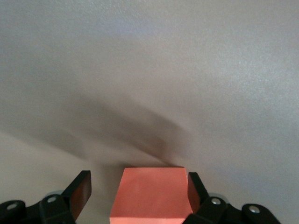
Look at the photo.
### how much further is pixel (4, 120) than pixel (85, 194) from the cam
In cm, please. Tell me briefly.
Approximately 3.6 centimeters.

### Measure how far pixel (47, 116) and the orange block at (154, 195) are from each other. In cm, please. Tell me briefly.
12.2 centimeters or so.

### Check: pixel (128, 26) nearer than 30 centimeters to camera?
yep

### Which is closest to the camera between pixel (193, 211) and the orange block at (154, 195)? Answer in a sentence.
The closer one is pixel (193, 211).

### distance camera pixel (164, 102)
In cm, please. Answer in a sentence.
It's roughly 15.7 centimeters from the lens.

### How far away does pixel (47, 116) sit from the point where this was shot? In cm, please. Tell me briefly.
Maybe 17.1 centimeters.

### camera to pixel (271, 62) distance pls
In cm, please. Tell me briefly.
Roughly 13.9 centimeters from the viewpoint.

### What is the distance between pixel (164, 102) and pixel (85, 194), measured point to point? In cm, please. Tell me briefly.
Straight line: 9.7 centimeters.

